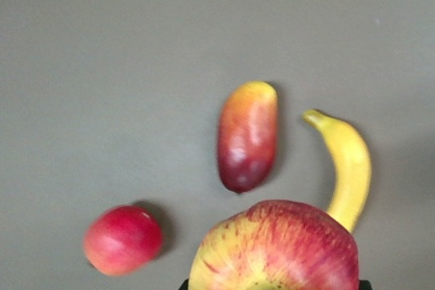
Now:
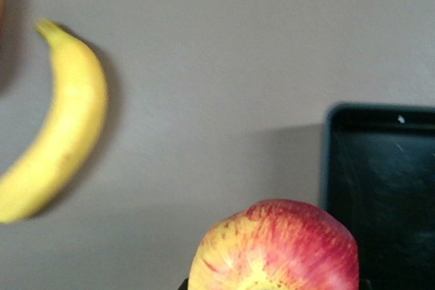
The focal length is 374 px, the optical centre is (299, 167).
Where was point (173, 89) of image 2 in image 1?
[416, 142]
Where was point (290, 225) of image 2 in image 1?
moved
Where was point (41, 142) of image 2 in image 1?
[335, 208]
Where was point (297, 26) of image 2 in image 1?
out of view
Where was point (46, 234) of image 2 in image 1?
hidden
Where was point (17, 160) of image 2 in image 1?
hidden
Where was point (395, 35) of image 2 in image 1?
out of view
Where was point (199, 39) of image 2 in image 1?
[431, 96]
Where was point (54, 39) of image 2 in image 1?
[324, 124]
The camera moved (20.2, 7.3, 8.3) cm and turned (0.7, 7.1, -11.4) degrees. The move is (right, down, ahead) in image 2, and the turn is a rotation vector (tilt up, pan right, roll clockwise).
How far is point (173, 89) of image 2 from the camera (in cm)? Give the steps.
In image 1: (416, 142)
Lens distortion: small
Corrected for the turn = (416, 142) rotated by (-0.7, -7.1, 11.4) degrees = (369, 166)
Parallax in x = 369 - 173 = 196 px
Pixels from centre = 369 - 299 = 70 px
Depth = (focal length * move right - pixels from centre * move ahead) / parallax = (374 * 20.2 - 70 * 8.3) / 196 = (7554.8 - 581) / 196 = 6973.8 / 196 = 35.6 cm
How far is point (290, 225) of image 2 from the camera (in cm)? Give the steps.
In image 1: it moved, so can't triangulate
Depth by eye ≈ 13.2 cm
